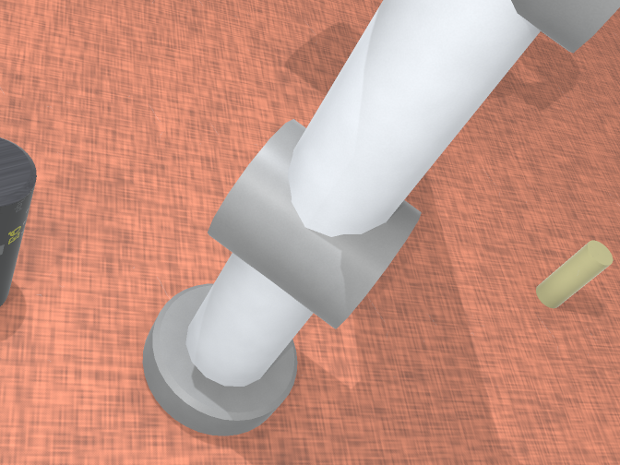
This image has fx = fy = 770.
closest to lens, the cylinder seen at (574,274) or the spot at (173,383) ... spot at (173,383)
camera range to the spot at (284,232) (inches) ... 16.1
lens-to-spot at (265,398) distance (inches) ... 21.2
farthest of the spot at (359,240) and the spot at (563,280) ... spot at (563,280)
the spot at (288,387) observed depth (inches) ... 21.8
